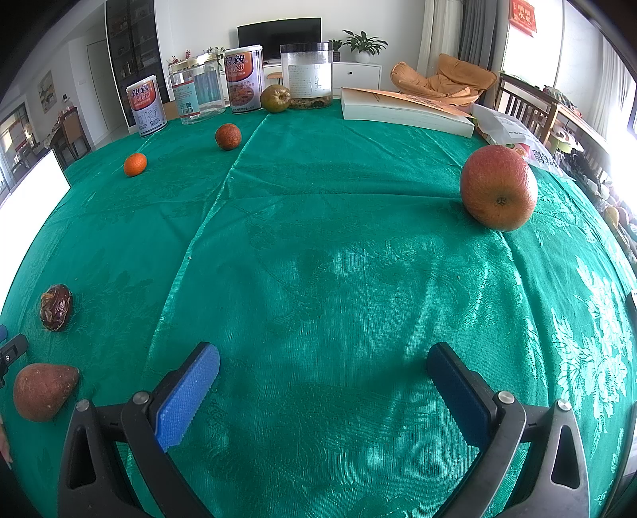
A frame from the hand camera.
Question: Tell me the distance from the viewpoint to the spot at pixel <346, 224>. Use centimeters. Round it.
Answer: About 16 centimetres

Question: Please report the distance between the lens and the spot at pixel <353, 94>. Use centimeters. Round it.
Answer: About 30 centimetres

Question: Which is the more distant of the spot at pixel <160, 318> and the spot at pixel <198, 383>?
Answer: The spot at pixel <160, 318>

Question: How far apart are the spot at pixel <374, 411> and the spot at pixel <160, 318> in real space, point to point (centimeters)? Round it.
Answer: About 13 centimetres

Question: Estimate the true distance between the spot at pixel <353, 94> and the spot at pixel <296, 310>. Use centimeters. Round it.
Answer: About 35 centimetres

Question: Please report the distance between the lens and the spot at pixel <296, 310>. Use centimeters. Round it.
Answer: About 12 centimetres

